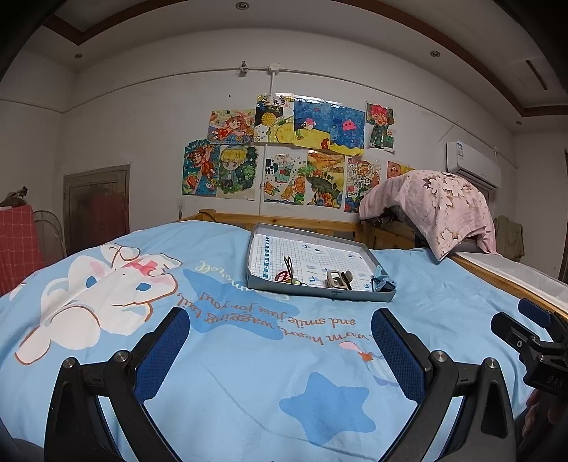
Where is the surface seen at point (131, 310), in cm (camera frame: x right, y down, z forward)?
(-19.0, 7.9, 22.3)

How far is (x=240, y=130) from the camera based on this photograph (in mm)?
1280

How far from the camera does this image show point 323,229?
1.424 meters

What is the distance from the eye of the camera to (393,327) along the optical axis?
3.37 inches

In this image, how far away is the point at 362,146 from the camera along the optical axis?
1.336 metres

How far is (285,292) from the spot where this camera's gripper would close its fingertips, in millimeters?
315

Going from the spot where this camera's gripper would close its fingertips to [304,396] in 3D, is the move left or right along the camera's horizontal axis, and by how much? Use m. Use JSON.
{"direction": "right", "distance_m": 0.025}

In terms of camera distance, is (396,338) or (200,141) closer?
(396,338)

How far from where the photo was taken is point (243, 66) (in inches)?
44.74

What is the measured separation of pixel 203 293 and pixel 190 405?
8.07 inches

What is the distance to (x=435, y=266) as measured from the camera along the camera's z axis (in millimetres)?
599

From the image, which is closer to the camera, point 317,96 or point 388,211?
point 388,211

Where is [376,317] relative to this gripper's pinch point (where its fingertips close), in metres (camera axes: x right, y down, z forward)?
(0.050, 0.002, -0.028)

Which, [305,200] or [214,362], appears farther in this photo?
[305,200]

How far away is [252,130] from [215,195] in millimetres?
496

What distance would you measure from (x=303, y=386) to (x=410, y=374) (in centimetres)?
17.2

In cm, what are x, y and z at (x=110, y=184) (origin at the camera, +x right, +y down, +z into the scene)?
(-136.5, -50.5, 130.5)

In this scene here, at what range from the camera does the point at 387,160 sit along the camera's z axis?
1.366 metres

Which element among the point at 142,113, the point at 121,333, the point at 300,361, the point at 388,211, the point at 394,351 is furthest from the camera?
the point at 142,113

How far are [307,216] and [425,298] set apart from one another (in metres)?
1.082

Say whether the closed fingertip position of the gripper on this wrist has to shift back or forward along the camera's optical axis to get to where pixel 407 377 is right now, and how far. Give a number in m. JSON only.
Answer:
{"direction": "back", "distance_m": 0.066}

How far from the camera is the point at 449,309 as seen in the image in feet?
1.126

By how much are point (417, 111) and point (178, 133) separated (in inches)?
73.05

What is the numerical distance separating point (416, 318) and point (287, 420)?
13.06 inches

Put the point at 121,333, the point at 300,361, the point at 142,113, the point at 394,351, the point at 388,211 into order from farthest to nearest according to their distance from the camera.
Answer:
the point at 142,113 → the point at 388,211 → the point at 300,361 → the point at 121,333 → the point at 394,351

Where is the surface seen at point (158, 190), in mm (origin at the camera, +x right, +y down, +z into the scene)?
(-868, -408, 1346)

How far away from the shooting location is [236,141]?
1299 mm
